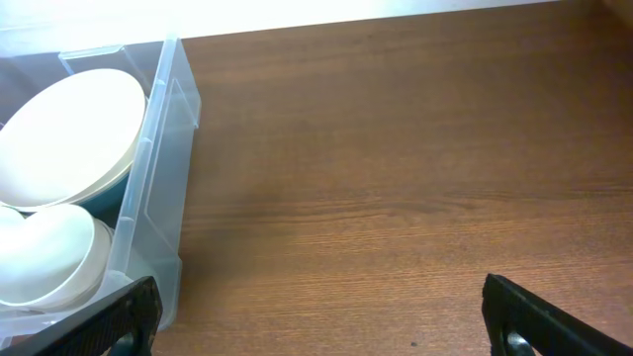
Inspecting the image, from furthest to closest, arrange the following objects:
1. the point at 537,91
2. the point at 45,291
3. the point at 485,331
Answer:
the point at 537,91 → the point at 485,331 → the point at 45,291

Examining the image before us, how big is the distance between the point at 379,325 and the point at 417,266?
75 millimetres

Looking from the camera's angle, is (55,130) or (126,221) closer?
(126,221)

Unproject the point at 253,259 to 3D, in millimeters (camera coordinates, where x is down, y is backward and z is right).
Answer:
(92, -358, -67)

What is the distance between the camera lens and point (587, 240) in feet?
1.127

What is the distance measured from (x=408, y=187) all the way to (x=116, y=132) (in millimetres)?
399

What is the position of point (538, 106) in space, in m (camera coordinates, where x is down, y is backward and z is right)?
(-0.102, -0.459, 0.325)

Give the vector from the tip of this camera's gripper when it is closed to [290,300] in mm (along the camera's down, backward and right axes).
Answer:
(92, -236, -24)

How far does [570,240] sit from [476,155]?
5.43 inches

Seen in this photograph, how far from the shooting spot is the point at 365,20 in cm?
61.6

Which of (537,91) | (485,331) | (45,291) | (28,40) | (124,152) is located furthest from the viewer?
(537,91)

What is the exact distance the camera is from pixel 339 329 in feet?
1.023

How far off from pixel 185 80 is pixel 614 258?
0.536m

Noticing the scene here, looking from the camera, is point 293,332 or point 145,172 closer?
point 145,172

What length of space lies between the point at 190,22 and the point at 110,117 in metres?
0.272

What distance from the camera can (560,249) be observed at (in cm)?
34.0

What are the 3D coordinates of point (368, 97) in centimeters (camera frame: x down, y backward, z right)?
(-12.2, -49.3, 8.4)

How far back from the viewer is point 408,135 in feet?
1.455

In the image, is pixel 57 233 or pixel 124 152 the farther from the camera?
pixel 124 152

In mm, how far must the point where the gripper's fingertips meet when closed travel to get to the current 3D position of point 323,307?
250

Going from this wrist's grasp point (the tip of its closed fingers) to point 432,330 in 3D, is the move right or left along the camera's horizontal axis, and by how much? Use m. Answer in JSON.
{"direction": "right", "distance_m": 0.114}

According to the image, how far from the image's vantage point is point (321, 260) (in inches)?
13.87

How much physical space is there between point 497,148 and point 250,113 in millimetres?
351

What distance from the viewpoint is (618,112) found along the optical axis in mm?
441

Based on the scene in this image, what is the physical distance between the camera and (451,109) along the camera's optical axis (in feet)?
1.533

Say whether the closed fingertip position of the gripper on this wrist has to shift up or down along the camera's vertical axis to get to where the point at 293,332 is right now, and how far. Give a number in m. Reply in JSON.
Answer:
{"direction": "down", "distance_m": 0.118}

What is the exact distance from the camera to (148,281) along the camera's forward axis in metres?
0.091
